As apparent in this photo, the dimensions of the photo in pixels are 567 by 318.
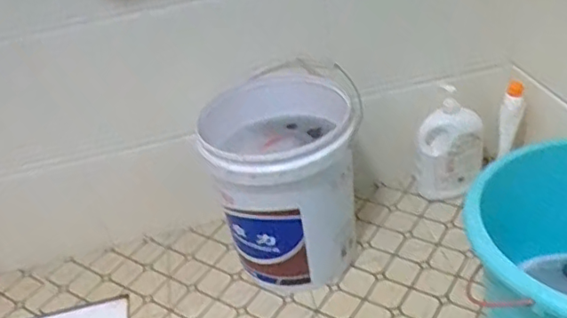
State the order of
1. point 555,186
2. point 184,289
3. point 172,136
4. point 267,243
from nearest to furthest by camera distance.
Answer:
point 555,186 < point 267,243 < point 184,289 < point 172,136

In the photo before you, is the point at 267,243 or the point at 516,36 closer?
the point at 267,243

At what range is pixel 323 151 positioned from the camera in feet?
3.40

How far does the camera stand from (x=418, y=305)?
1157mm

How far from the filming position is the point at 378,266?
4.124ft

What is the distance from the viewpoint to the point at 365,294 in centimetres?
120.1

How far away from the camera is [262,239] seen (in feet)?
3.76

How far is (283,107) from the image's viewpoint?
1.22 meters

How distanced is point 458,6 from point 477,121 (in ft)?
0.90

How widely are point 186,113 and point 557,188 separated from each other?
2.961 ft

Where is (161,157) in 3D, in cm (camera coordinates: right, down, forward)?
(-32.7, -0.4, 155.0)

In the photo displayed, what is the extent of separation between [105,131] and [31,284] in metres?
0.43

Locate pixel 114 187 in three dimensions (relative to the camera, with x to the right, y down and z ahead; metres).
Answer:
(-0.454, 0.077, 1.554)

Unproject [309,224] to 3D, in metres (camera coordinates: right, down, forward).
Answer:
(0.050, 0.125, 1.113)

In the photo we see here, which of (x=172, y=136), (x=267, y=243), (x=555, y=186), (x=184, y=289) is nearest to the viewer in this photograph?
(x=555, y=186)

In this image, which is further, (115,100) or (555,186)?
(115,100)

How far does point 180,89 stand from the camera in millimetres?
1416

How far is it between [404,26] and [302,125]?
0.36 metres

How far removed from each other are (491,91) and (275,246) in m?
0.66

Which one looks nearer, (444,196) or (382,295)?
(382,295)

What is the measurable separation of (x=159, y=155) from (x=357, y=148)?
525 mm

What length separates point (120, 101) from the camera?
4.139ft

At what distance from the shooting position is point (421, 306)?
45.34 inches
